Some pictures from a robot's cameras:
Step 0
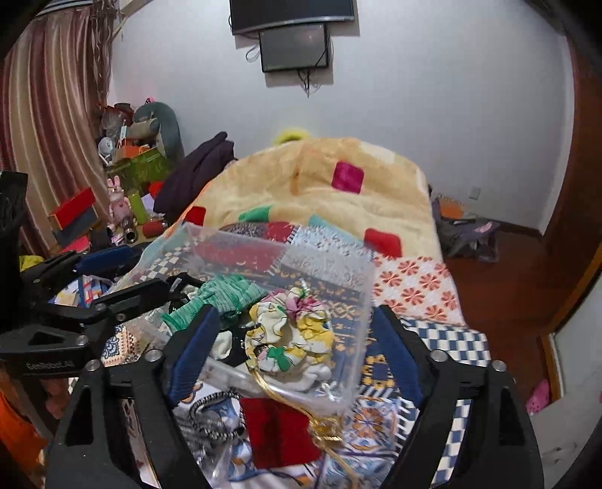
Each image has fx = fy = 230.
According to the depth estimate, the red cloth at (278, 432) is 15.2cm from the camera.
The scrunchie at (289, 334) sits 20.0cm from the camera.
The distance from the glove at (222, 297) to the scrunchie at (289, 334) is 7.7cm.
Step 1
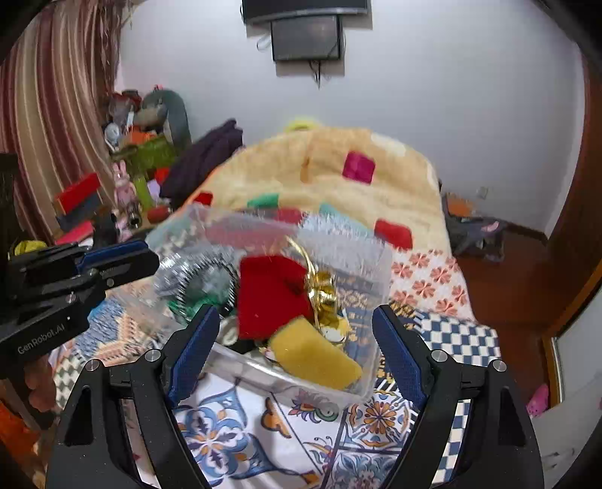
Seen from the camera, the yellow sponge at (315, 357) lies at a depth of 13.7cm.
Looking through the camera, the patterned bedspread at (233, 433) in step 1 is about 15.2cm away.
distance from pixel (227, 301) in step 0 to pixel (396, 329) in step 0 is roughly 17.2cm
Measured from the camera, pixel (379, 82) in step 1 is 101.5cm away.
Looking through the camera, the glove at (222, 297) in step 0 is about 22.2cm away.
